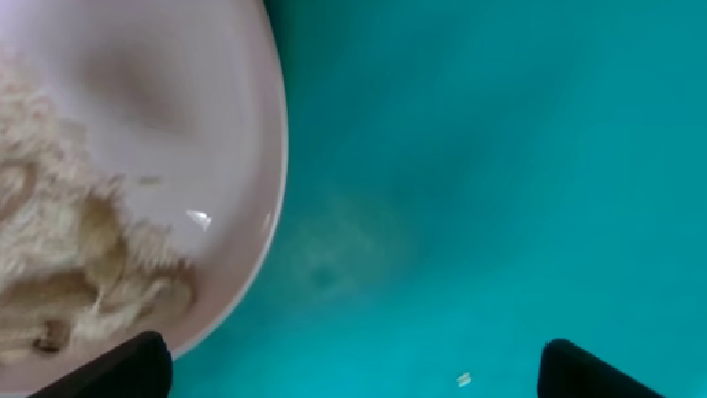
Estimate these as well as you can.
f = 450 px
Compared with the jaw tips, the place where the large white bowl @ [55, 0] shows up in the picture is higher.
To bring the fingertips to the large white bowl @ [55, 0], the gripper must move 3 inches left, 3 inches up and 2 inches forward.
